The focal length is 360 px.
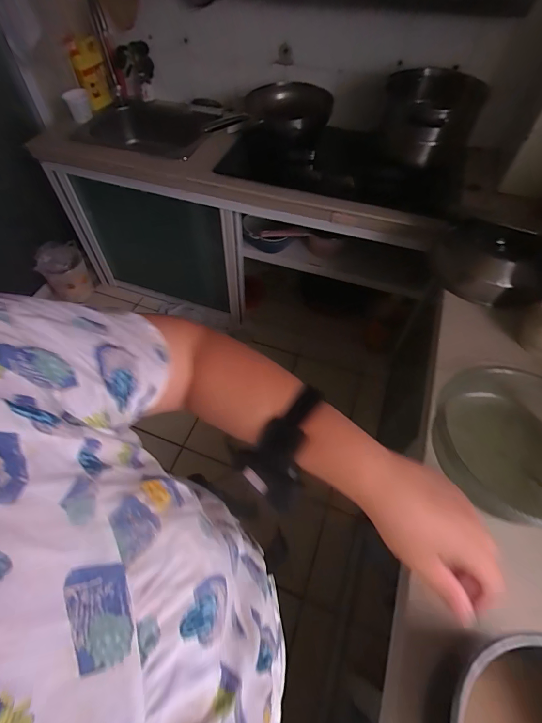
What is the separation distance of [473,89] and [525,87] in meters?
0.33

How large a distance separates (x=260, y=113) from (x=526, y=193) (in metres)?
0.94

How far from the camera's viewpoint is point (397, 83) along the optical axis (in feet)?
3.79

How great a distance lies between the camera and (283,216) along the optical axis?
1170 millimetres

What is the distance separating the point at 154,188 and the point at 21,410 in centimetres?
124.4

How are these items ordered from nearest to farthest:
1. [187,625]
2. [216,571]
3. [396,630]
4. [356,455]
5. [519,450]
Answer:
[187,625]
[216,571]
[356,455]
[396,630]
[519,450]

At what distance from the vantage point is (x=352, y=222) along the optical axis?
1122 mm

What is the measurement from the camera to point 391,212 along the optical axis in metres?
1.10

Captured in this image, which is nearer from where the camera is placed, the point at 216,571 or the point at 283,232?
the point at 216,571

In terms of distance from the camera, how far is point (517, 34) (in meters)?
1.07

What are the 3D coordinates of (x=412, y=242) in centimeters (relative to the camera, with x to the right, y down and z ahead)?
(43.6, -37.5, 112.3)

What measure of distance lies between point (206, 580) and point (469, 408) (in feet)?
2.17

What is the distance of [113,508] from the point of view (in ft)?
0.66

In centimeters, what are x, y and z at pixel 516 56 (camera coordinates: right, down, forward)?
(77.1, -96.7, 113.0)

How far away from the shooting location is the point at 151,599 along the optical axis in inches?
7.69

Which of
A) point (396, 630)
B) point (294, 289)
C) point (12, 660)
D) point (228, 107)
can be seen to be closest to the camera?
point (12, 660)

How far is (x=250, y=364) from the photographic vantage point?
325 millimetres

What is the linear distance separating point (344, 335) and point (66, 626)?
1.72 m

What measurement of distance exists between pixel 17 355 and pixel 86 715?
0.17 meters

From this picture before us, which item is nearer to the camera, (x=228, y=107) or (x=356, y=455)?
(x=356, y=455)

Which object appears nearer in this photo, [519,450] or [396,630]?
[396,630]

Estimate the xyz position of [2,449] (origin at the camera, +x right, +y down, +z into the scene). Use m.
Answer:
(-0.134, 0.043, 0.174)

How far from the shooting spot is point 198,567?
220 mm
